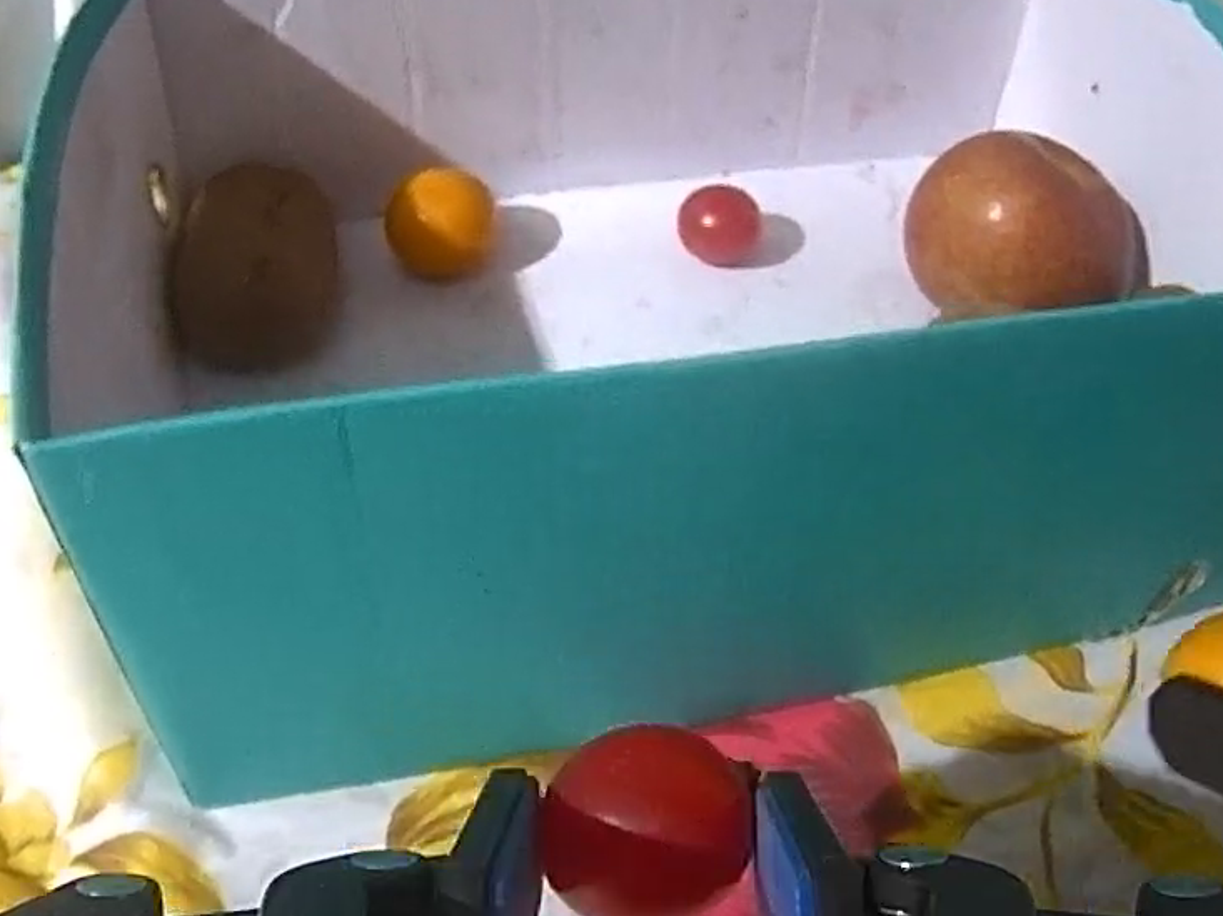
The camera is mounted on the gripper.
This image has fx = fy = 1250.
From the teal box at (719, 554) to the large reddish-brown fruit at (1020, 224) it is 16 cm.
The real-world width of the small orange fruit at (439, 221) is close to 3 cm.
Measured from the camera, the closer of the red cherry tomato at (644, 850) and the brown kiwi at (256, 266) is the red cherry tomato.
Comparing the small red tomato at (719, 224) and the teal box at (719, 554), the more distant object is the small red tomato.
